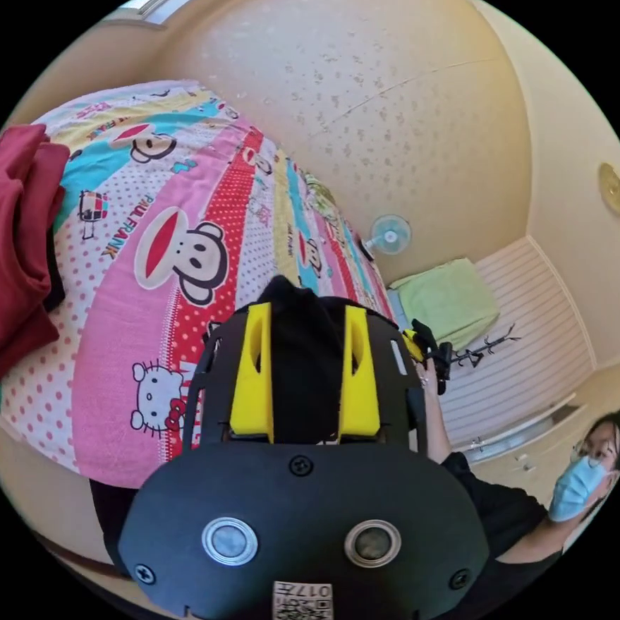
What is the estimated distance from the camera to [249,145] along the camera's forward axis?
0.748 m

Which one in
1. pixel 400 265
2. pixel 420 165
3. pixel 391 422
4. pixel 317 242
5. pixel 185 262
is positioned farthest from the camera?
pixel 400 265

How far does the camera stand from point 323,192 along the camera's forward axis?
121.8 cm

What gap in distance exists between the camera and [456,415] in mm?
1887

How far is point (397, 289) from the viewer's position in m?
2.469

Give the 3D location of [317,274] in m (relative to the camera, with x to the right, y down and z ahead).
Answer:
(0.029, -0.131, 0.736)

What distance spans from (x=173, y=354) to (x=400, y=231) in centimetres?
173.3

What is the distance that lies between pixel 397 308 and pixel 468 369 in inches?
48.25

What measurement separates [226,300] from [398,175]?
173.5cm

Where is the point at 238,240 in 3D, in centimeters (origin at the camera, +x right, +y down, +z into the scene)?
(-16.5, -16.0, 42.5)

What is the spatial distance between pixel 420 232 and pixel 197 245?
7.181 ft

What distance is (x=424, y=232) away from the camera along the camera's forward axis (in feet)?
6.075

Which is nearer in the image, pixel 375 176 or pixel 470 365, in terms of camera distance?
pixel 375 176

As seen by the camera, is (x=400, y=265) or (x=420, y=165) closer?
(x=420, y=165)

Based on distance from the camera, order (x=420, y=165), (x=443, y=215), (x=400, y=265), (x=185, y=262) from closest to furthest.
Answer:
(x=185, y=262), (x=420, y=165), (x=443, y=215), (x=400, y=265)

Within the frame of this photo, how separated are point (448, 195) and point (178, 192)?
7.043 ft

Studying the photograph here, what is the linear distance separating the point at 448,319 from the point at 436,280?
0.540 metres

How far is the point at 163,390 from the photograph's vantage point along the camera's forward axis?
0.186 m

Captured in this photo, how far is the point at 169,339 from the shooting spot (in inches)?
8.71

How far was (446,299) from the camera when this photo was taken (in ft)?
6.879

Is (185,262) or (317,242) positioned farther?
(317,242)

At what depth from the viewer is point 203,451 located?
46mm

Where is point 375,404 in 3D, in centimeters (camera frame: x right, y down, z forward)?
(2.5, 3.6, 6.9)
